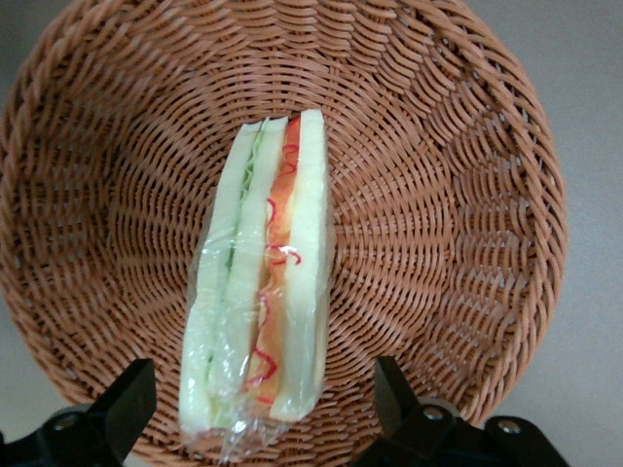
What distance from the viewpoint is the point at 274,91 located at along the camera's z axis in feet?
0.70

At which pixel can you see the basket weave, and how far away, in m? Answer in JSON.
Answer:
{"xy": [438, 195], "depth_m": 0.219}

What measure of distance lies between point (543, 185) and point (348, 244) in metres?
0.10

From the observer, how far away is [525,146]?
170 mm

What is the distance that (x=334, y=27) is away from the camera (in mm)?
189

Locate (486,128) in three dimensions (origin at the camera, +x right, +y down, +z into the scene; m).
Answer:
(0.084, -0.053, 0.182)

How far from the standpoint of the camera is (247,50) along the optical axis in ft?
0.68

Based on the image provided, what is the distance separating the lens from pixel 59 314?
218mm

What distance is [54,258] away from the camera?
216mm

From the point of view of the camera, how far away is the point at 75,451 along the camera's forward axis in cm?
8.7

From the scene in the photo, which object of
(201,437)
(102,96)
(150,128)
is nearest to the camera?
(201,437)

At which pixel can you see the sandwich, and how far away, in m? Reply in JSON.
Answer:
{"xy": [264, 282], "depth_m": 0.148}

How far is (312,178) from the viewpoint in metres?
0.17

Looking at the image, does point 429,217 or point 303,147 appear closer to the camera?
point 303,147

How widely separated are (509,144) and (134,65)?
19.3cm

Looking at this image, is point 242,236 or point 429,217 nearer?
point 242,236

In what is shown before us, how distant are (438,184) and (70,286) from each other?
22.4 centimetres

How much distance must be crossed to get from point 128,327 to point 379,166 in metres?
0.19

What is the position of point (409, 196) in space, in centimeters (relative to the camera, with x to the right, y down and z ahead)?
(5.5, -2.4, 21.7)
